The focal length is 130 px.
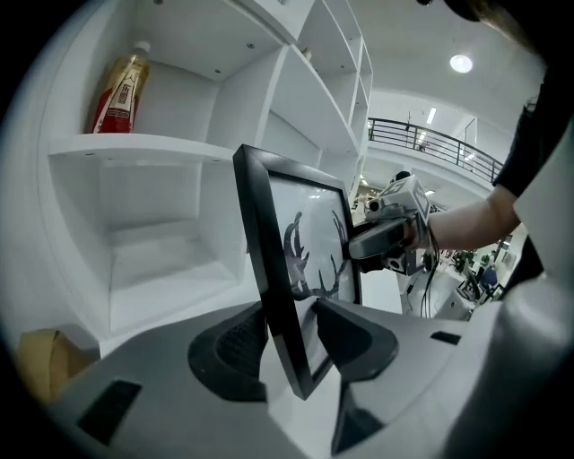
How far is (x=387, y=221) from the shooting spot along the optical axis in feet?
0.56

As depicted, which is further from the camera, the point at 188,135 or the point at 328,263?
the point at 188,135

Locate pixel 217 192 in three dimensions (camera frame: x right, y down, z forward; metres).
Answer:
(-0.156, -0.087, 0.273)

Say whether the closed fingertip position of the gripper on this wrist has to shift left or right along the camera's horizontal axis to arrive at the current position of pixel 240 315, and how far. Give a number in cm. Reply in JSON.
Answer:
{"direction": "left", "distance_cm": 3.8}

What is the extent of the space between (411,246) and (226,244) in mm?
339

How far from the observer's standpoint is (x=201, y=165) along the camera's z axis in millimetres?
317

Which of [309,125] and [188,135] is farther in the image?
[309,125]

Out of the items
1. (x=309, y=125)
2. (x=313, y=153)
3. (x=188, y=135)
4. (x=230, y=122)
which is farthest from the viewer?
(x=313, y=153)

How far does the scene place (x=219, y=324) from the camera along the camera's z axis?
61mm

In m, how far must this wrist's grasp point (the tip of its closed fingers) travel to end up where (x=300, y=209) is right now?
0.07

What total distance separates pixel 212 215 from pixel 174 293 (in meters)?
0.19

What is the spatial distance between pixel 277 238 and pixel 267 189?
0.04m

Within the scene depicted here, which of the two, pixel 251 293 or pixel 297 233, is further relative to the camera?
pixel 251 293

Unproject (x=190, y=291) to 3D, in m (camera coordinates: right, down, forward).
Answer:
(-0.188, 0.116, 0.215)

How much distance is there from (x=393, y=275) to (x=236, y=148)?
2.200 feet

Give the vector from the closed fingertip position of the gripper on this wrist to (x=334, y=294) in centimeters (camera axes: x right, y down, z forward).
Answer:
(3.9, 1.1, 1.8)

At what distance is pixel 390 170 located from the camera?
11.501 feet

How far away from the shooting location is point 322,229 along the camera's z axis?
0.407 ft

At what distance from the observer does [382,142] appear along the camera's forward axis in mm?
3111

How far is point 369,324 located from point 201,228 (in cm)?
43.0

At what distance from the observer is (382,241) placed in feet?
0.48

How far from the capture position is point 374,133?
3254 mm

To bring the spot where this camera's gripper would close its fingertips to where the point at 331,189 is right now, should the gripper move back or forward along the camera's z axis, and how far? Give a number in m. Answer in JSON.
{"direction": "forward", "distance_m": 0.034}

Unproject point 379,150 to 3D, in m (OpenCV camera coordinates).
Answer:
(2.672, -2.387, 3.171)

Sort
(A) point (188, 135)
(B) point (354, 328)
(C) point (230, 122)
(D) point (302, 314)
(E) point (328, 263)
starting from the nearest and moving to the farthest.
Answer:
1. (B) point (354, 328)
2. (D) point (302, 314)
3. (E) point (328, 263)
4. (C) point (230, 122)
5. (A) point (188, 135)

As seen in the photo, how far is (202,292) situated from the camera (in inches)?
8.78
